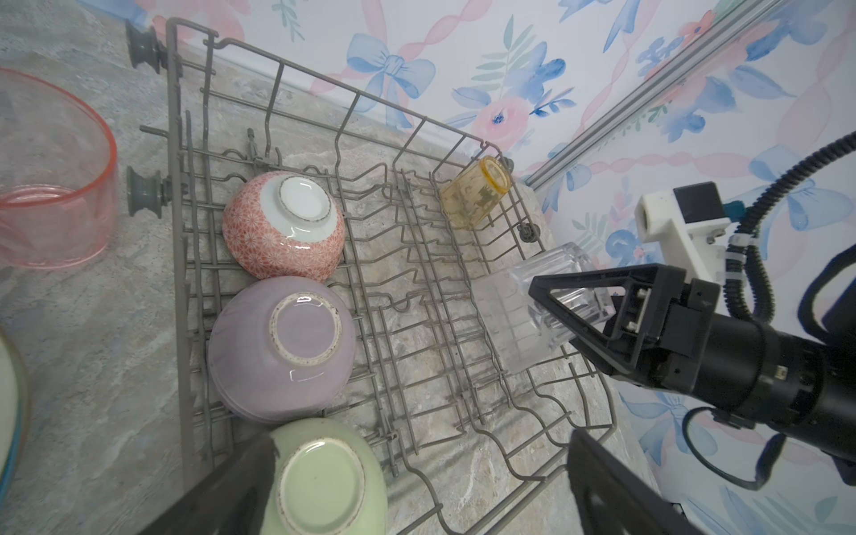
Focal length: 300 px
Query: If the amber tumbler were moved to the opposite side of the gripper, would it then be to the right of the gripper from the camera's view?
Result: no
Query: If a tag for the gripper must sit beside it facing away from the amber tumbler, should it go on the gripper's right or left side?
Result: left
